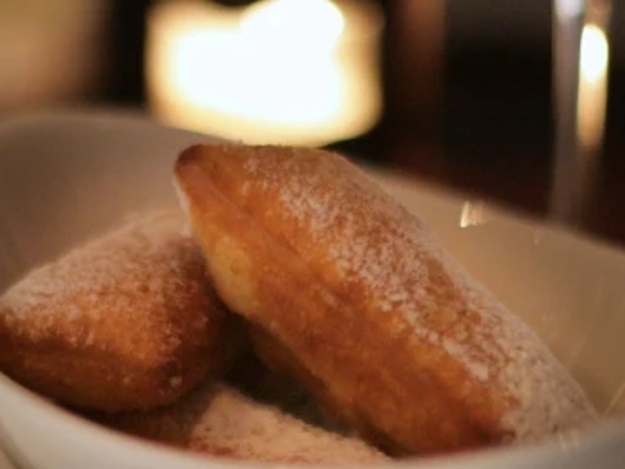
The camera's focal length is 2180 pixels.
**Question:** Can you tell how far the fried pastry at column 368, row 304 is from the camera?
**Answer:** 0.391 m.

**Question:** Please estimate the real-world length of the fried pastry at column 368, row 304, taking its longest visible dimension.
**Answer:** 0.083 m.

